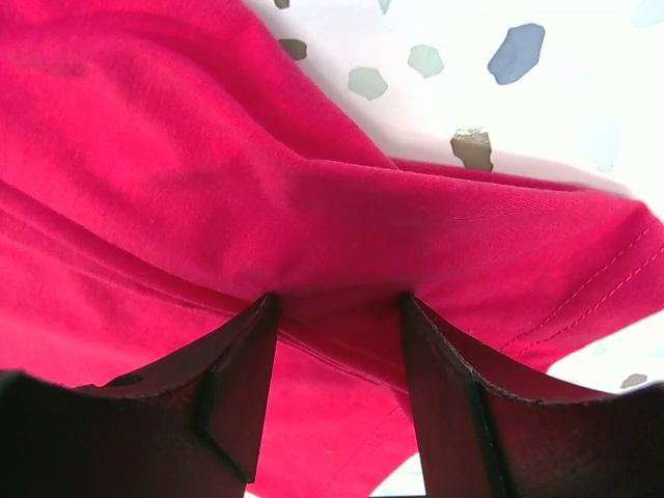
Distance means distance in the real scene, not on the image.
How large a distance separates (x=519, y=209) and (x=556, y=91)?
0.109 ft

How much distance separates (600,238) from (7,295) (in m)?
0.201

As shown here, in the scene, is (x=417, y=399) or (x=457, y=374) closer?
(x=457, y=374)

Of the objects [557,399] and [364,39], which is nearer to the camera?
[557,399]

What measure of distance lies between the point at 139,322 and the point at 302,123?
92mm

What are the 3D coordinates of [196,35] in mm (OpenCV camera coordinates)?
(-38, -57, 105)

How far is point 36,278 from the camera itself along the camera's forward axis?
0.460 ft

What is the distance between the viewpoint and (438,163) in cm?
12.3

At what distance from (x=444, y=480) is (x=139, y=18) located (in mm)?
133

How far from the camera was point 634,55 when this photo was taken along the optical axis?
4.15 inches

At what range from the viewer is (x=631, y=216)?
12.5cm

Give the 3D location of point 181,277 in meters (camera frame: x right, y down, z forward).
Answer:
(-0.054, 0.007, 0.137)

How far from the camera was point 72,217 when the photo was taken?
0.421ft

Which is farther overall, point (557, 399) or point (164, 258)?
point (164, 258)

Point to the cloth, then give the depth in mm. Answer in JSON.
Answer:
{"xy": [414, 239], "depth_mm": 127}

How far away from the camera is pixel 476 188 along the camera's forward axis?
0.119 m

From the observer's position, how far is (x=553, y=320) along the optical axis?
0.468 feet

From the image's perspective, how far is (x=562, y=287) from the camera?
13.8 cm
